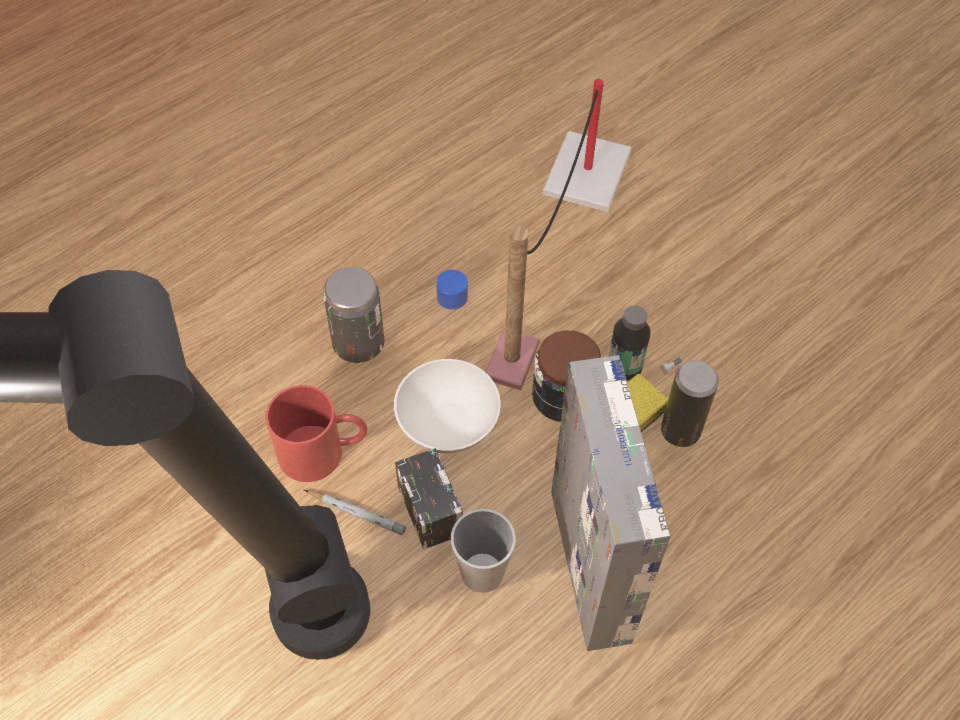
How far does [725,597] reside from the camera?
4.438 ft

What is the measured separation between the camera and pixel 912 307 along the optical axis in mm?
1590

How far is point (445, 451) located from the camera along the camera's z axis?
4.625 ft

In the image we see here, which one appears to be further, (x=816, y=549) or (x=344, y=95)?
(x=344, y=95)

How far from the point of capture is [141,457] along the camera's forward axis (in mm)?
1450

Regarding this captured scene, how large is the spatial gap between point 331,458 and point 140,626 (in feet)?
0.981

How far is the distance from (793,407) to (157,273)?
0.905m

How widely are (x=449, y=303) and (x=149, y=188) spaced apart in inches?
19.99

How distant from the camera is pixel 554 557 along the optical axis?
1.379 m

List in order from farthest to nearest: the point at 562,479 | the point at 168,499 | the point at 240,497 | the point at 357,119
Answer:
the point at 357,119, the point at 168,499, the point at 562,479, the point at 240,497

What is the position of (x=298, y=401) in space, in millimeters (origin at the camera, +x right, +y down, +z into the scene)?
(-229, 52, 1419)

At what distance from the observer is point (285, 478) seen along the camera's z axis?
143.5cm

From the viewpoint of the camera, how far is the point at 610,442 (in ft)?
3.675

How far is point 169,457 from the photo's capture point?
35.28 inches

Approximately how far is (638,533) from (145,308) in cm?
50.9

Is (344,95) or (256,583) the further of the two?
(344,95)

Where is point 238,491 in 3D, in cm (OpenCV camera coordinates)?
(-20.9, 11.4, 97.5)
